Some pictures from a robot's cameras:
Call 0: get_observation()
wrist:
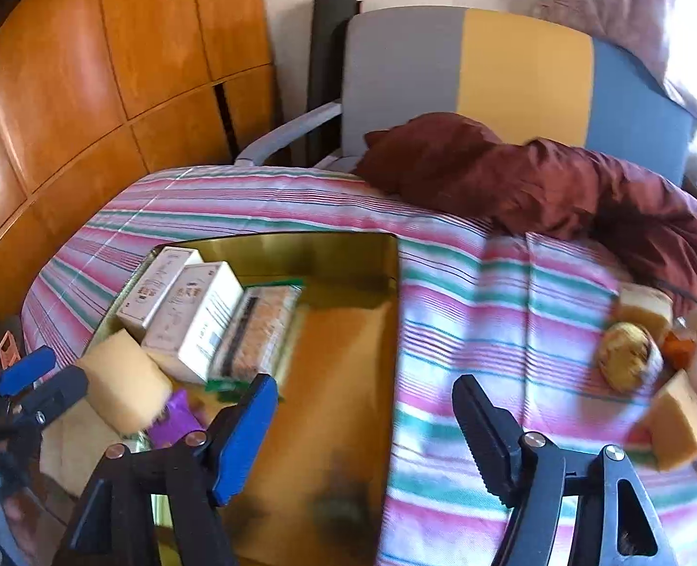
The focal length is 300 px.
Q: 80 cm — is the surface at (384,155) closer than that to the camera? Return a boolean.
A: true
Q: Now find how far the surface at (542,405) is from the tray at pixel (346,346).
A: around 16.2 cm
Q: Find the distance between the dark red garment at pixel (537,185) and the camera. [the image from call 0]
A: around 24.8 cm
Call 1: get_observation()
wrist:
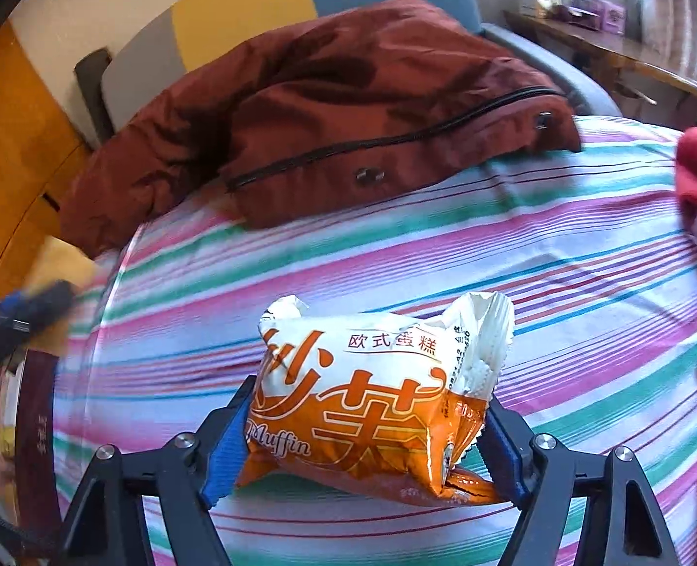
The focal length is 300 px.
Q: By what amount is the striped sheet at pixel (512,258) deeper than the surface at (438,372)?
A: around 6.5 cm
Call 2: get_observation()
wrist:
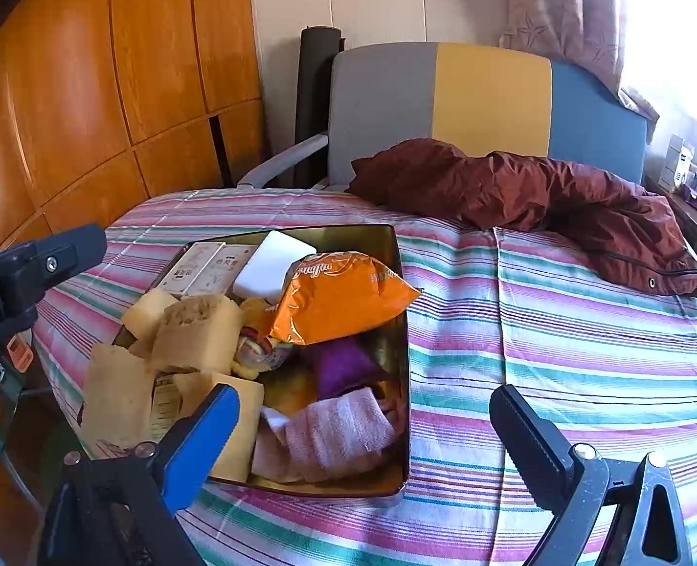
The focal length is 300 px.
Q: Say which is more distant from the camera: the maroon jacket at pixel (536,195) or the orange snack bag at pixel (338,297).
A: the maroon jacket
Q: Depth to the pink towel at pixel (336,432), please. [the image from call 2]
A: around 16.0 cm
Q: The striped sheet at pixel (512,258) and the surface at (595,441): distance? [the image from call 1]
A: around 10.4 cm
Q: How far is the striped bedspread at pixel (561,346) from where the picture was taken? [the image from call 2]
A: around 24.1 cm
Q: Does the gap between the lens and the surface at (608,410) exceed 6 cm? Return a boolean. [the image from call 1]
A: true
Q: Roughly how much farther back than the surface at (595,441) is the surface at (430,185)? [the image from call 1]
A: around 10.0 cm
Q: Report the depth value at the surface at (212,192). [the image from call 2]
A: around 64.4 cm
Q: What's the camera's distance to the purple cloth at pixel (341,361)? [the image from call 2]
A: around 21.4 cm
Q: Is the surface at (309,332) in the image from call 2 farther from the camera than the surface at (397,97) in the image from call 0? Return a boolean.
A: false
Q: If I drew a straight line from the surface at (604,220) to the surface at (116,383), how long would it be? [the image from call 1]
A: around 37.2 cm
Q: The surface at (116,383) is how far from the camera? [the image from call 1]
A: around 17.7 cm
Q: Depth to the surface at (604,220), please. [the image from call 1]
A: around 13.8 cm
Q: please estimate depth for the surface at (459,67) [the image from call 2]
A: around 71.5 cm
